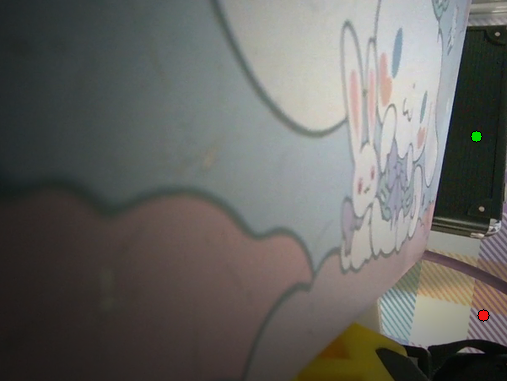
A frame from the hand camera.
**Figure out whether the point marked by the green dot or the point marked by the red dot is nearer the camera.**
the point marked by the green dot

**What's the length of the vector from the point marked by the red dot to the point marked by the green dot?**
350 mm

